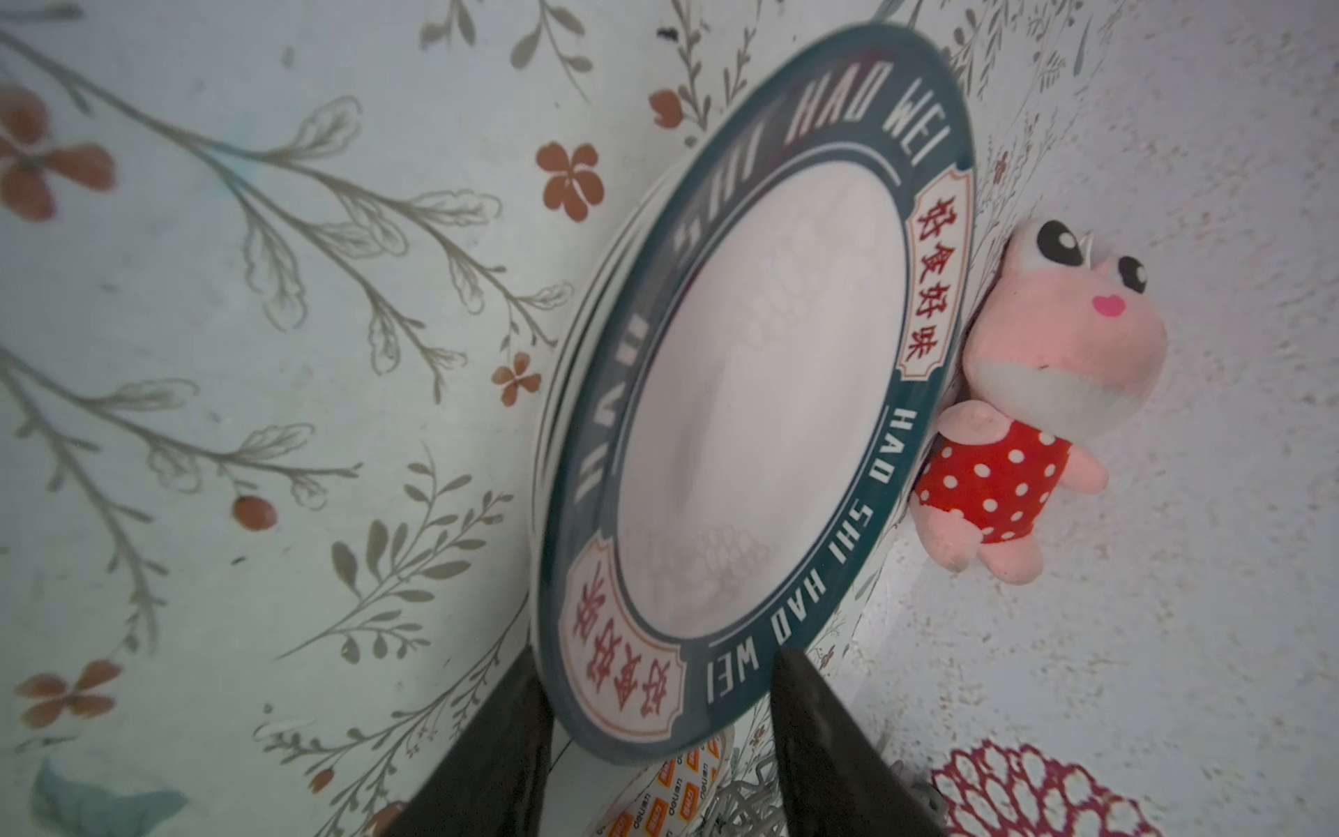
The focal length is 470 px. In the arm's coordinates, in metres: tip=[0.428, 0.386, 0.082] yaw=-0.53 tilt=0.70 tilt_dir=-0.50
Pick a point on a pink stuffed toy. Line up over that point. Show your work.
Pink stuffed toy: pixel (1067, 341)
Going straight down, the gripper lands at: (529, 525)
Error right in the picture: about 0.288 m
Error up in the picture: about 0.007 m
Picture right, in the arm's axes = (cos(yaw), sin(yaw)) = (cos(-0.53), sin(-0.53)) = (0.863, -0.506)
Picture up, in the arm's axes = (-sin(yaw), cos(yaw)) = (0.506, 0.863)
Move = error right * picture right + error up * picture up = 0.288 * (0.863, -0.506) + 0.007 * (0.506, 0.863) = (0.252, -0.140) m
Goal = tip + move = (0.428, 0.386) + (0.252, -0.140) = (0.680, 0.246) m
Distance to move = sqrt(0.252^2 + (-0.140)^2) = 0.288 m
Lined up before moving (within 0.02 m)? 0.288 >= 0.02, so no
